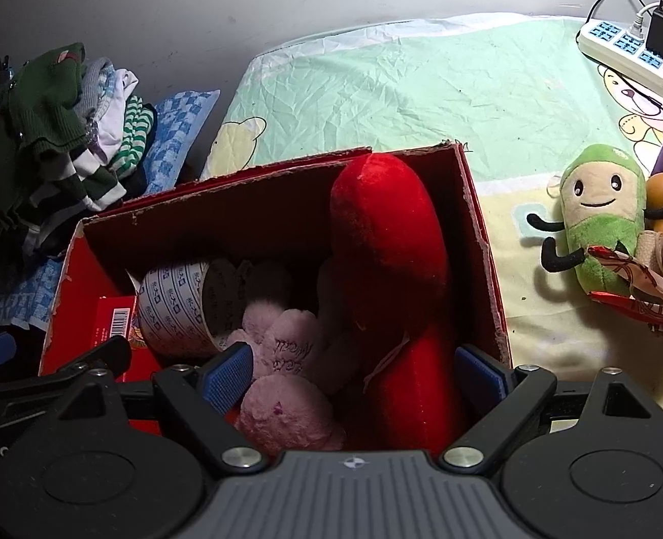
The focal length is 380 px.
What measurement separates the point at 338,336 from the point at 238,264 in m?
0.106

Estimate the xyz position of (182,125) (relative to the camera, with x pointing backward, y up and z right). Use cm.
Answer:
(-52.9, 22.2, -23.6)

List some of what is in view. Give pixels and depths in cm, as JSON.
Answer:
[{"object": "tall red plush", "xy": [387, 251], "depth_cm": 16.2}, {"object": "green plush toy", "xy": [603, 225], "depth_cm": 21.8}, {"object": "power strip", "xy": [631, 53], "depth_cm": 31.8}, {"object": "red cardboard box", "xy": [478, 251], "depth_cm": 16.4}, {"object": "pink plush", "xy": [286, 383], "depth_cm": 23.4}]

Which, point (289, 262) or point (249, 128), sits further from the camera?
point (249, 128)

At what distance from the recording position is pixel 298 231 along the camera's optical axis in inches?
10.49

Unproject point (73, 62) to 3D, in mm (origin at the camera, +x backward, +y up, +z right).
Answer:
(-329, 246, -321)

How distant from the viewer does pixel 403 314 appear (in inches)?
7.59

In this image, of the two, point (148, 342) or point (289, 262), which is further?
point (289, 262)

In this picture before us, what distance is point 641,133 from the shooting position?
0.302m

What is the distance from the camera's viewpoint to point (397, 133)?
0.385 metres

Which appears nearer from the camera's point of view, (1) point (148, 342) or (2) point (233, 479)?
(2) point (233, 479)

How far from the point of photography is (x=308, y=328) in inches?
10.35

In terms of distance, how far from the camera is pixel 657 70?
295mm

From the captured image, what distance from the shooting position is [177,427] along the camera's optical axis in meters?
0.072

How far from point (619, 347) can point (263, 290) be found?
0.936 feet

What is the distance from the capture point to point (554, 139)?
0.329 m

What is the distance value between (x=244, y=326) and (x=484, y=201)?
23.1 centimetres

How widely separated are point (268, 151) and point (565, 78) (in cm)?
38.3
